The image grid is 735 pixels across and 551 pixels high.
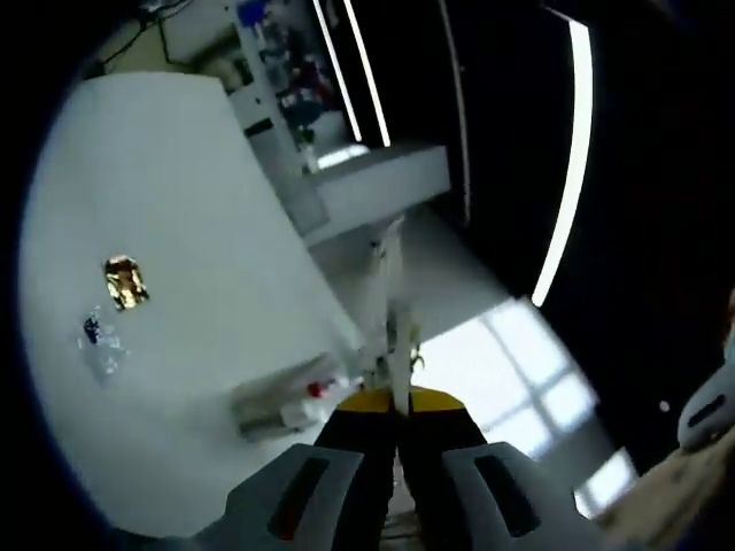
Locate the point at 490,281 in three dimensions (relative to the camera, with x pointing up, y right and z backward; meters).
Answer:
(0.009, 1.211, -2.769)

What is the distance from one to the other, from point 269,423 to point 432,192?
3.088 meters

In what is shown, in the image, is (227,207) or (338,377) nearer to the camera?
(338,377)

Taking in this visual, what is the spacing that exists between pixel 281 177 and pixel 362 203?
1.730 m

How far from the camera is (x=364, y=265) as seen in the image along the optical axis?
10.490 feet

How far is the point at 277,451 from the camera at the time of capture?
29.4 centimetres

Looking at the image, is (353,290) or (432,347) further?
(353,290)

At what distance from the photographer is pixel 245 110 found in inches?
54.58

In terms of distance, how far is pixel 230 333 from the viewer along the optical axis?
0.340m

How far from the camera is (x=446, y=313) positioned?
8.688 feet

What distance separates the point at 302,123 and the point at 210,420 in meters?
3.883

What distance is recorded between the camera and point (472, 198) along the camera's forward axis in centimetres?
292.7

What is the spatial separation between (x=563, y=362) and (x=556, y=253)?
120.0 cm

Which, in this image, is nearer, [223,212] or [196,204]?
[196,204]

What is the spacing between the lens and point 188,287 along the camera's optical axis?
0.890ft

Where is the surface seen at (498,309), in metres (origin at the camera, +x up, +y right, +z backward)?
(-0.302, 1.221, -2.545)

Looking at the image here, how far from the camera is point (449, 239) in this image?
3268 millimetres

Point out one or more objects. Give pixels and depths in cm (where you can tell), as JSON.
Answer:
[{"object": "white table", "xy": [172, 184]}, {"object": "red cap", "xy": [316, 390], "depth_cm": 30.3}, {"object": "small gold packet", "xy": [124, 281]}, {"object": "clear bluish packet", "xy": [98, 339]}]
